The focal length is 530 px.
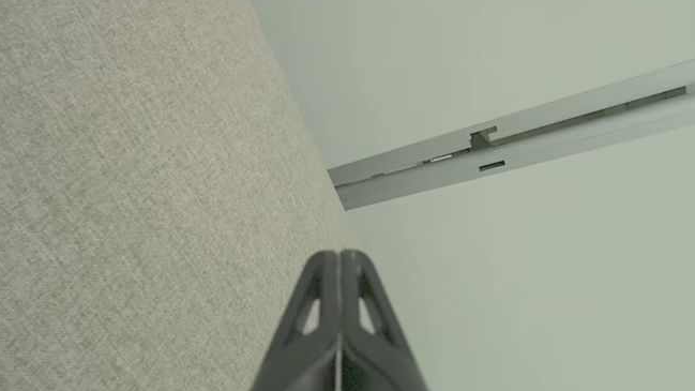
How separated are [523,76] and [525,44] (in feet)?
0.129

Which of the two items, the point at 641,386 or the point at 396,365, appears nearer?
the point at 396,365

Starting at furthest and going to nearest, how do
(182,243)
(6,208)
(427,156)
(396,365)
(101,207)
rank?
(427,156), (182,243), (101,207), (6,208), (396,365)

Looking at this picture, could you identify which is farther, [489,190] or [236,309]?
[489,190]

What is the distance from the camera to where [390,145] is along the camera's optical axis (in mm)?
750

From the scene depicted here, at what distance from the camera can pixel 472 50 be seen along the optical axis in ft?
2.214

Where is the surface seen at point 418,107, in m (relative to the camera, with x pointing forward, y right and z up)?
(0.719, 0.097, 0.119)

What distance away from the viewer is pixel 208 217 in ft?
0.840

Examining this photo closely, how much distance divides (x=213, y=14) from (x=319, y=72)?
39.4 centimetres

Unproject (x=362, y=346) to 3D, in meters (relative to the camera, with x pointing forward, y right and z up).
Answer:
(0.072, 0.002, -0.021)

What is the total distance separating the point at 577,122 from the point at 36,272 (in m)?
0.689

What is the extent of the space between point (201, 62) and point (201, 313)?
142 millimetres

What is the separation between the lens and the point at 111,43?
0.227 m

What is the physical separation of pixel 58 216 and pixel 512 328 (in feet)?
2.687

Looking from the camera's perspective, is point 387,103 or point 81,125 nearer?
point 81,125

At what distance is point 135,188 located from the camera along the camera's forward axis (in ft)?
0.702

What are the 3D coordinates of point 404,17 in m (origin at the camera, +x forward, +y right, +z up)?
(0.669, 0.072, 0.221)

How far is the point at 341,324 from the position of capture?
7.9cm

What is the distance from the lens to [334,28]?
0.687 metres

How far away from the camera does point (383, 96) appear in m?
0.718

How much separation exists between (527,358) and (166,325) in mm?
822

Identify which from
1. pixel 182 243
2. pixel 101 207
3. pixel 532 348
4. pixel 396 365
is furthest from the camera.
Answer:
pixel 532 348

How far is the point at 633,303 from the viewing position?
2.666ft
